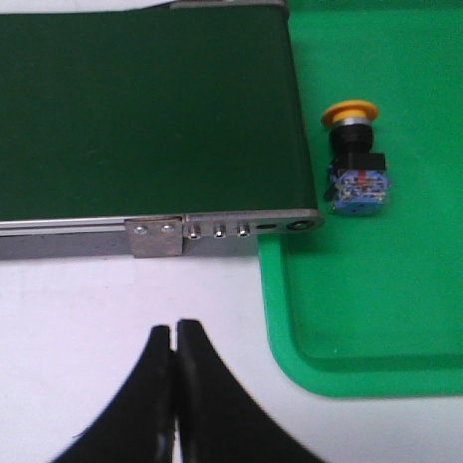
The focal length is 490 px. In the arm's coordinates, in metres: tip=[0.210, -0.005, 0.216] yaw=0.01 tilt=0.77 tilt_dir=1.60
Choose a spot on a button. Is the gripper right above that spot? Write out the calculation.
Button: at (353, 158)
Going straight down, the gripper lands at: (191, 412)
Gap right in the picture ≈ 0.113 m
Gap up in the picture ≈ 0.153 m
Picture right, in the arm's axes = (cos(yaw), sin(yaw)) = (cos(0.01), sin(0.01)) = (1.000, 0.010)
Picture up, in the arm's axes = (-sin(yaw), cos(yaw)) = (-0.010, 1.000)
Move = gap right × picture right + gap up × picture up = 0.113 × (1.000, 0.010) + 0.153 × (-0.010, 1.000) = (0.111, 0.154) m
Goal = tip + move = (0.210, -0.005) + (0.111, 0.154) = (0.321, 0.149) m
Distance to move = √(0.111² + 0.154²) = 0.190 m
Lined up (within 0.02 m)? 0.190 ≥ 0.02, so no
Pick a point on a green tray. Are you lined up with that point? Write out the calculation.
Green tray: at (414, 300)
Going straight down, the gripper lands at: (191, 412)
Gap right in the picture ≈ 0.148 m
Gap up in the picture ≈ 0.067 m
Picture right, in the arm's axes = (cos(yaw), sin(yaw)) = (cos(0.01), sin(0.01)) = (1.000, 0.010)
Picture up, in the arm's axes = (-sin(yaw), cos(yaw)) = (-0.010, 1.000)
Move = gap right × picture right + gap up × picture up = 0.148 × (1.000, 0.010) + 0.067 × (-0.010, 1.000) = (0.147, 0.068) m
Goal = tip + move = (0.210, -0.005) + (0.147, 0.068) = (0.357, 0.063) m
Distance to move = √(0.147² + 0.068²) = 0.162 m
Lined up (within 0.02 m)? 0.162 ≥ 0.02, so no
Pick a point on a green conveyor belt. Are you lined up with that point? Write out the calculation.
Green conveyor belt: at (67, 111)
Going straight down, the gripper lands at: (191, 412)
Gap right in the picture ≈ -0.068 m
Gap up in the picture ≈ 0.166 m
Picture right, in the arm's axes = (cos(yaw), sin(yaw)) = (cos(0.01), sin(0.01)) = (1.000, 0.010)
Picture up, in the arm's axes = (-sin(yaw), cos(yaw)) = (-0.010, 1.000)
Move = gap right × picture right + gap up × picture up = -0.068 × (1.000, 0.010) + 0.166 × (-0.010, 1.000) = (-0.070, 0.165) m
Goal = tip + move = (0.210, -0.005) + (-0.070, 0.165) = (0.140, 0.160) m
Distance to move = √((-0.070)² + 0.165²) = 0.179 m
Lined up (within 0.02 m)? 0.179 ≥ 0.02, so no
